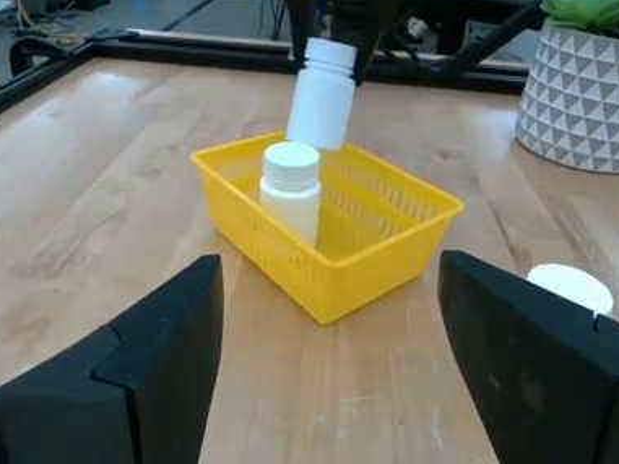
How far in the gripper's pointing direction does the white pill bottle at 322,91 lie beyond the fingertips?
The forward distance from the fingertips along the gripper's axis to the white pill bottle at 322,91 is 10 in.
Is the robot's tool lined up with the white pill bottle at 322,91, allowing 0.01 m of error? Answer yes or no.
no
